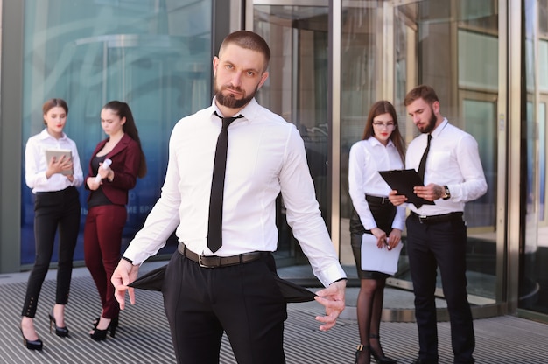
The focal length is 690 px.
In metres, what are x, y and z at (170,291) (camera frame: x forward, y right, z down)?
(2.17, -0.33, 0.35)

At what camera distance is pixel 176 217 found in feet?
7.71

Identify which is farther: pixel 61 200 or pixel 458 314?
pixel 61 200

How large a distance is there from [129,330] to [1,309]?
1.36 m

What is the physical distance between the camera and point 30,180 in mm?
4594

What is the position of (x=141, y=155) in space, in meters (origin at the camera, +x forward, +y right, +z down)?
(4.88, -0.94, -0.19)

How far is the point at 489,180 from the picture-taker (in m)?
5.85

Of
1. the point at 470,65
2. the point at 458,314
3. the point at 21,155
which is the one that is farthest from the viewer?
the point at 21,155

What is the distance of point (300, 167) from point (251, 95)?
28cm

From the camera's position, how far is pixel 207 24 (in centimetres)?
822

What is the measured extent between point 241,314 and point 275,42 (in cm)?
498

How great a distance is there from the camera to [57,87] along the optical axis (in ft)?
24.7

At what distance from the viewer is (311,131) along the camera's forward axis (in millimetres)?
6668

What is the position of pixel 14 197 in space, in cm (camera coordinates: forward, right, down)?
(721, -272, 16)

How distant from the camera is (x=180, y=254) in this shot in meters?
2.22

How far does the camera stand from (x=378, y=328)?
13.8 feet

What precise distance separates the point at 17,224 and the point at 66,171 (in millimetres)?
3037

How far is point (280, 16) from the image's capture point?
22.0 feet

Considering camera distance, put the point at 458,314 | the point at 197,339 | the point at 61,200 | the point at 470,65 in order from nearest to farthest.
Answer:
the point at 197,339, the point at 458,314, the point at 61,200, the point at 470,65

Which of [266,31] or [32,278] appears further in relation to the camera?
[266,31]

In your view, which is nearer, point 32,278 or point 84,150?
point 32,278

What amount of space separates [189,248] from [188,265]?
56mm

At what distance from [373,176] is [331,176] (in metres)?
1.58
